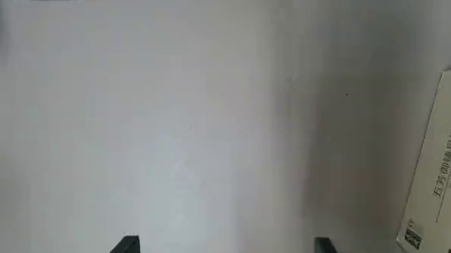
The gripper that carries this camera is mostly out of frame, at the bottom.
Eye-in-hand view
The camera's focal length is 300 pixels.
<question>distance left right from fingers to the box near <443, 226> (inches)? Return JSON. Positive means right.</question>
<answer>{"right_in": 12}</answer>
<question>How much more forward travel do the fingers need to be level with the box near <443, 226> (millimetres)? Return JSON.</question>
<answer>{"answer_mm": 297}</answer>
